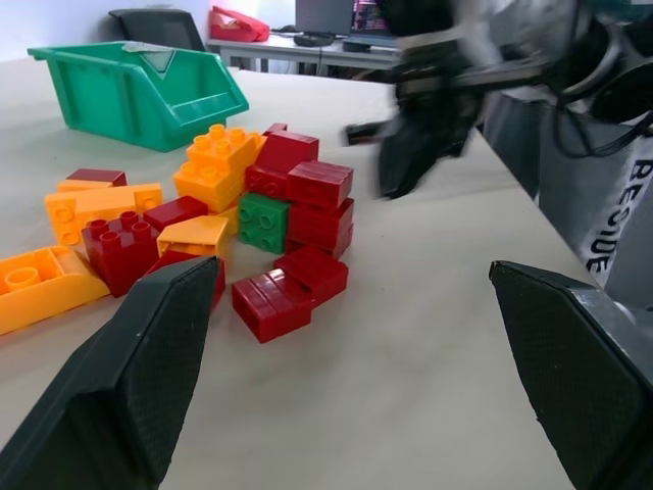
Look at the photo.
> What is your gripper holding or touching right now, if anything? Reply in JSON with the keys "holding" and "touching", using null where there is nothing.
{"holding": null, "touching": null}
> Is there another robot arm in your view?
Yes, at the upper right.
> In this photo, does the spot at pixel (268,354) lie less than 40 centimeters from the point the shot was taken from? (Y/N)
Y
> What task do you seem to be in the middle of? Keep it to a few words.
Picking up or sorting toy blocks.
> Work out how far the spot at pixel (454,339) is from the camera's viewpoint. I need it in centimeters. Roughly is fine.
19 centimeters
